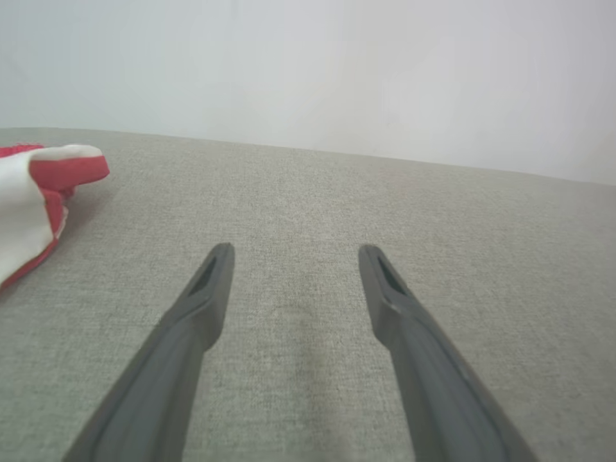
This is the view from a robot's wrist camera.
depth from camera for the spot at pixel <292, 326>
In millimeters, please. Just the number. 153
Estimate the distance from the camera to the spot at pixel <40, 423>. In millimeters, please. Just the number. 102
The spot at pixel <275, 423> vs the spot at pixel <607, 152>, which is nearer the lens? spot at pixel <275, 423>
which is deeper the spot at pixel <42, 342> or the spot at pixel <527, 163> spot at pixel <527, 163>
